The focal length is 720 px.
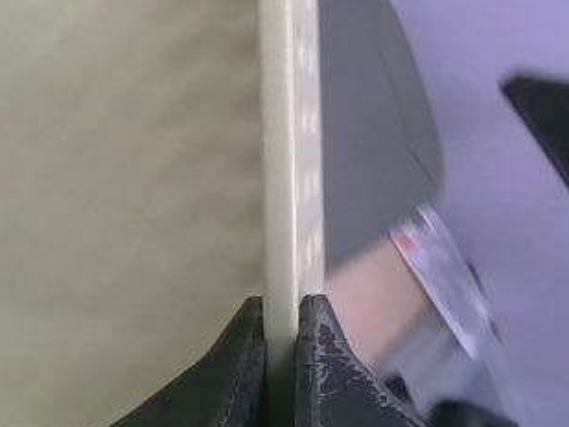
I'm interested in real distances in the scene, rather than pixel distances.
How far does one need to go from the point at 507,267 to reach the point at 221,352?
0.734 m

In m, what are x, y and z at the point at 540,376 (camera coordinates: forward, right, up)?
(0.826, 0.300, -0.190)

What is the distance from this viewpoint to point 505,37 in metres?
0.696

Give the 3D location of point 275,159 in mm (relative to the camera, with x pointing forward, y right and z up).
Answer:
(125, -1, 10)

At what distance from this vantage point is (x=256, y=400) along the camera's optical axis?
0.315 feet

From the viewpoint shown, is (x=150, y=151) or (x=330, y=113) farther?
(x=330, y=113)

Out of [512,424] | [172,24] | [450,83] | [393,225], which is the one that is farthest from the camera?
[450,83]

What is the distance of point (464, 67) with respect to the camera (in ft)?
2.403

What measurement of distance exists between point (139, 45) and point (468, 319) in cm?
69.8

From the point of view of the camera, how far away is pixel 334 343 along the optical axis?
0.373 ft

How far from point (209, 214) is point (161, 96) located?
0.029m

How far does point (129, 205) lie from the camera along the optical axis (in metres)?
0.171

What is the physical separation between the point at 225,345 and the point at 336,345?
17 millimetres

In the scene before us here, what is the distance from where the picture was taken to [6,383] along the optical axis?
0.604 ft

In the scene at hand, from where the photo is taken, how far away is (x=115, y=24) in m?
0.166

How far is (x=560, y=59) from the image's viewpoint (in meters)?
0.671

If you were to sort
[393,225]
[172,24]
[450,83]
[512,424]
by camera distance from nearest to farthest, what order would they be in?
[172,24], [512,424], [393,225], [450,83]

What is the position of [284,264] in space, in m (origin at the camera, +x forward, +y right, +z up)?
(0.126, 0.000, -0.009)

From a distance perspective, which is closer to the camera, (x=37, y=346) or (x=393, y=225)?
(x=37, y=346)

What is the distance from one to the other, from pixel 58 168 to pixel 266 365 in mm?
89

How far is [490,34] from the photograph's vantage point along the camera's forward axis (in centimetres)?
70.3

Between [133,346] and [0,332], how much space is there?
0.114 ft

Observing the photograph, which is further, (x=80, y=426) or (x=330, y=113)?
(x=330, y=113)
